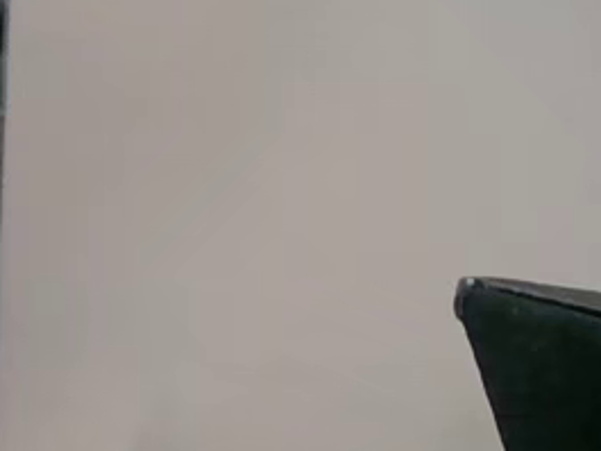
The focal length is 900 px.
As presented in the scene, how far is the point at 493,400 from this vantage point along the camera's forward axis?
4.02 inches

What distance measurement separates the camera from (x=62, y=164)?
0.227m

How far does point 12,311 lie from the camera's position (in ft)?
0.672

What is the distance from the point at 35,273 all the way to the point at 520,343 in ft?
0.475

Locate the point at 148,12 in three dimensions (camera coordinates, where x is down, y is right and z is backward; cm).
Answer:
(-6.1, -4.3, -25.4)

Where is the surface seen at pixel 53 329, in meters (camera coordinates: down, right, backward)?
(0.025, -0.058, -0.204)

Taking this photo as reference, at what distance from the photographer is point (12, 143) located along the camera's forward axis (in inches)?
8.90

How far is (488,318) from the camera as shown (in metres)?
0.099

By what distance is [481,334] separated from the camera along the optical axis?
0.333 feet

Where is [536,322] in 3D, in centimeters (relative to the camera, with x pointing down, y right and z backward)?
(0.9, 2.2, -9.0)

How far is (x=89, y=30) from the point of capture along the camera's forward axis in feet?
0.814

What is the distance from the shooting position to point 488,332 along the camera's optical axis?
10.0 cm

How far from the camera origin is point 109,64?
244 mm
